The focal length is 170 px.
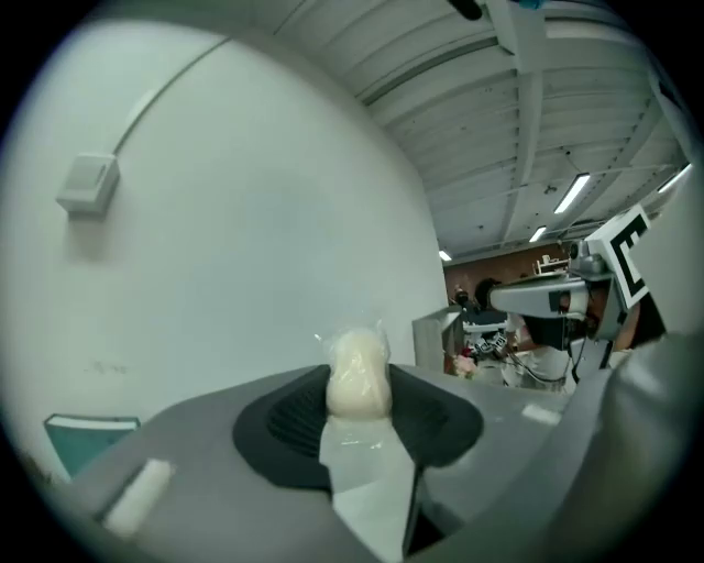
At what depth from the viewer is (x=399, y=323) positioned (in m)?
0.666

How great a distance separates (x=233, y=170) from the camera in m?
0.255

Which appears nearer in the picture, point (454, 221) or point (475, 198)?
point (475, 198)

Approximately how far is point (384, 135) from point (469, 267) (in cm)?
542.2

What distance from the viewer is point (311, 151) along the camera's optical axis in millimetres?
427

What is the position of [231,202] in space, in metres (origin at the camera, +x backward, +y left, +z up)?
(-0.254, 0.231, 0.154)

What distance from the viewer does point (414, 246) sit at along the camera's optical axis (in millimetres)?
957

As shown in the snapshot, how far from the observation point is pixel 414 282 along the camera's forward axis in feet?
2.824

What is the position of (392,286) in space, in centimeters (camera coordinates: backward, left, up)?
(-66.4, -15.6, -0.9)

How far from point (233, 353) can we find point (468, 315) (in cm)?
360.1

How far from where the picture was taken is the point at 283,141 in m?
0.350

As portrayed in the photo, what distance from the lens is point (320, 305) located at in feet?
1.266

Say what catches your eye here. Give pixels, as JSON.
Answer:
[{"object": "sponge", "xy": [359, 375]}]

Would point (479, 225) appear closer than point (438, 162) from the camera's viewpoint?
No

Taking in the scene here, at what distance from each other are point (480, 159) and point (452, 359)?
2110mm

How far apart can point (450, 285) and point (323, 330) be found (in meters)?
5.872

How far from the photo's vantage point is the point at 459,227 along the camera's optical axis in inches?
122.86

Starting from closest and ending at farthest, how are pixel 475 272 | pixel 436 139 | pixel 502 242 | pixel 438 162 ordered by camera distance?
pixel 436 139 < pixel 438 162 < pixel 502 242 < pixel 475 272
